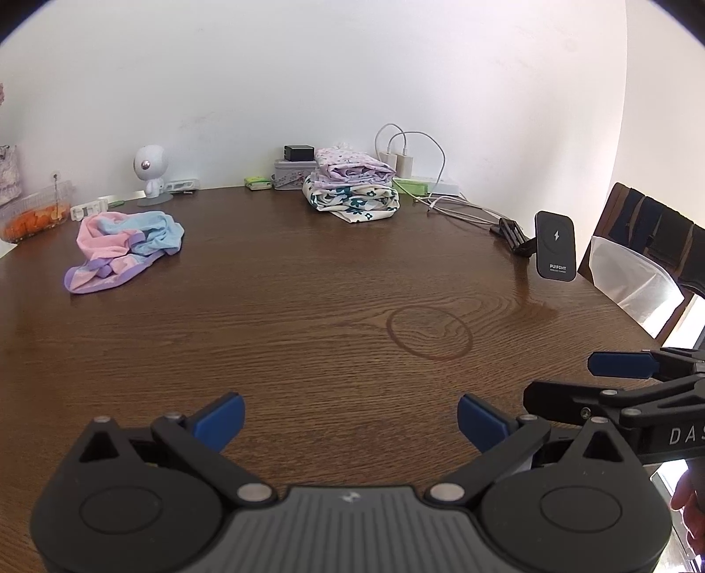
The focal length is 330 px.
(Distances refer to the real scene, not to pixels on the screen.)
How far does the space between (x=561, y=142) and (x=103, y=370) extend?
121.2 centimetres

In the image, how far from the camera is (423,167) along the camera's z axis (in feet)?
2.54

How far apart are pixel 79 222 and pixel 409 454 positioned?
766 mm

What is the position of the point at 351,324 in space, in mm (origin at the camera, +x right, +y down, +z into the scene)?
(-1, 5, 285)

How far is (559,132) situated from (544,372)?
3.137 ft

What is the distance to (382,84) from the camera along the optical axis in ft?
2.07

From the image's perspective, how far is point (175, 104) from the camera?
0.55 meters

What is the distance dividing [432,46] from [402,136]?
269mm

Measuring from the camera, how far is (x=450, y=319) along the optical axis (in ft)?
0.99

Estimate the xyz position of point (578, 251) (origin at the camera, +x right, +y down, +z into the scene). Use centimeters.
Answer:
(89.6, -26.6, 105.4)

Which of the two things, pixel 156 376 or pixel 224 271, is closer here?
pixel 156 376

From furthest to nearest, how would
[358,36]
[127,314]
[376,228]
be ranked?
[358,36] > [376,228] > [127,314]

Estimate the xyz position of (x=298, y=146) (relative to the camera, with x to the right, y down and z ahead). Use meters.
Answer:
(-0.123, -0.391, 0.665)

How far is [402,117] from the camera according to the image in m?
0.69

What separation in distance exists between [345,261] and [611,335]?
13.51 inches

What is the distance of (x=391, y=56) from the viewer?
0.59 metres

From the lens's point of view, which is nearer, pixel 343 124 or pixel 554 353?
pixel 554 353

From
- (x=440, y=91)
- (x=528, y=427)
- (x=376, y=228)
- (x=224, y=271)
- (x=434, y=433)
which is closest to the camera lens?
(x=528, y=427)

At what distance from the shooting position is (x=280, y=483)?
160mm

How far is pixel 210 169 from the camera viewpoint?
666mm

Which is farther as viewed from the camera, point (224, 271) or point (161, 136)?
point (161, 136)

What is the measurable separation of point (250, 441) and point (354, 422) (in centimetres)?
6.6

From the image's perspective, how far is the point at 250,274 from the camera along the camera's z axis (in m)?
0.35
